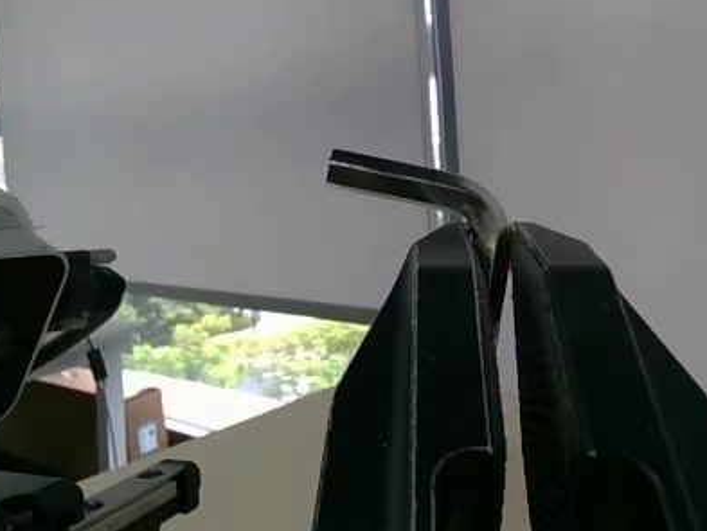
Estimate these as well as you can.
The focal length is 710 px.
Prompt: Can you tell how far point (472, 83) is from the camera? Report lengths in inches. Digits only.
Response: 31.4

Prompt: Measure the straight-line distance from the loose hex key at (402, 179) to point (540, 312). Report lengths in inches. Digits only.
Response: 1.4

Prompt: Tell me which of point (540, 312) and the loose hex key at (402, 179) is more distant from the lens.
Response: loose hex key at (402, 179)

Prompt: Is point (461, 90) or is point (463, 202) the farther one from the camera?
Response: point (461, 90)

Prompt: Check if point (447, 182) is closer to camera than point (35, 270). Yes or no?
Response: yes

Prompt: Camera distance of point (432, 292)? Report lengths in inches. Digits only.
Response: 2.9

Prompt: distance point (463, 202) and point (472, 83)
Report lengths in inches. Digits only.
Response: 29.1

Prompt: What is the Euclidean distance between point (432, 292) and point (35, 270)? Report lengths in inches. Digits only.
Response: 3.8

